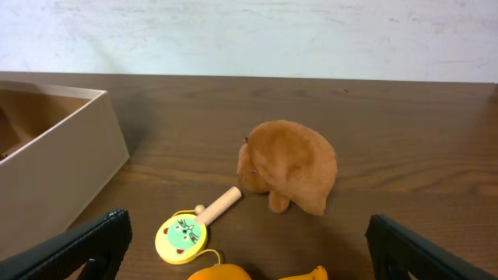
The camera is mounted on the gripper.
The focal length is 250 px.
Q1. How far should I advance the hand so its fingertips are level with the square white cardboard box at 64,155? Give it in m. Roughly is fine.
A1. 0.14 m

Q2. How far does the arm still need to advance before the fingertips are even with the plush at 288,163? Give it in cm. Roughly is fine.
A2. 14 cm

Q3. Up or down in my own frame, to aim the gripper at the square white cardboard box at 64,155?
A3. down

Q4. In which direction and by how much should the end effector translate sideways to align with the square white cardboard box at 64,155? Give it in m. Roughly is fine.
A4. left by 0.18 m

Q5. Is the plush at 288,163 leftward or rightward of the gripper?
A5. right

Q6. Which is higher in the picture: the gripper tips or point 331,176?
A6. point 331,176

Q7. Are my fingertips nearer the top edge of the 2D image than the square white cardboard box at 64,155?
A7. no

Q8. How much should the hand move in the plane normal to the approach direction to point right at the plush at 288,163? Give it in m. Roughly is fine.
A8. right by 0.04 m, down by 0.05 m

